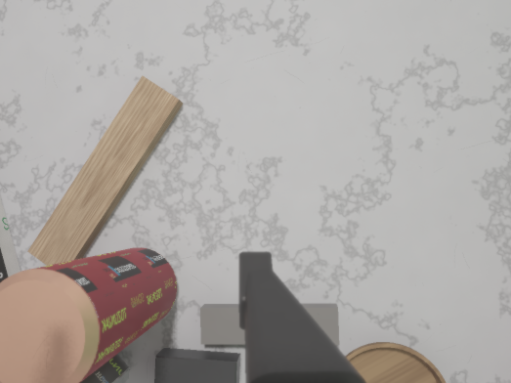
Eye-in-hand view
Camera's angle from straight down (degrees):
6
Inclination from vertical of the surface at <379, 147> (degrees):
90
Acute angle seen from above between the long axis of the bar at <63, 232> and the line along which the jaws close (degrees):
56
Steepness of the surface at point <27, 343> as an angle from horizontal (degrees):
0
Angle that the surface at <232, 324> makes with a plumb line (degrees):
90
